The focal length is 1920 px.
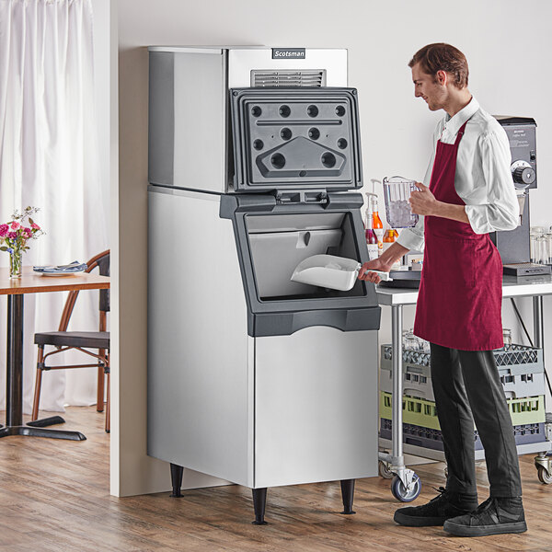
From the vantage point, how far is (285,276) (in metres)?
6.28

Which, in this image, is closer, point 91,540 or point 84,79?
point 91,540

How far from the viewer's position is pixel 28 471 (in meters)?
7.43

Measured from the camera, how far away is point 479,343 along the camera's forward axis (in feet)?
18.9

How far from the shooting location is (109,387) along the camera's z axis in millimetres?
6834

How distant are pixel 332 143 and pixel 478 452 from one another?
1370 millimetres

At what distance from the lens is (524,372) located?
6.97 metres

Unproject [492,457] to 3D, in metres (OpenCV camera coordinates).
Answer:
(0.66, 0.55, 5.85)

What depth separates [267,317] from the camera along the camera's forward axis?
19.2 feet

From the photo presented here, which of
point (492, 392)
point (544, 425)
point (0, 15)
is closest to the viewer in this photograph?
point (492, 392)

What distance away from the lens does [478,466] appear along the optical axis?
292 inches

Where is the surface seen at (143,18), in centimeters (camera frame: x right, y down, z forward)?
(-45, -88, 657)

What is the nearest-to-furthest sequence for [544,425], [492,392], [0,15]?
[492,392], [544,425], [0,15]

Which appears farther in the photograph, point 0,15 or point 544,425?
point 0,15

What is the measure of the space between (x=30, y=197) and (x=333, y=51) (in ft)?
11.5

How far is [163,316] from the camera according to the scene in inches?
260

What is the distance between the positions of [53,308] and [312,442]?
388 cm

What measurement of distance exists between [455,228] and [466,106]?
0.37 m

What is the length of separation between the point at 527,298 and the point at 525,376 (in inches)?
41.8

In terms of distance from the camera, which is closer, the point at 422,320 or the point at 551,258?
the point at 422,320

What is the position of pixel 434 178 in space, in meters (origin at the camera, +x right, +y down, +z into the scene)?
(0.49, -0.30, 5.93)

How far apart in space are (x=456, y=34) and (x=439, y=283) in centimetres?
198

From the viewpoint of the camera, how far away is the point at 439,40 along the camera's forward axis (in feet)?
24.7
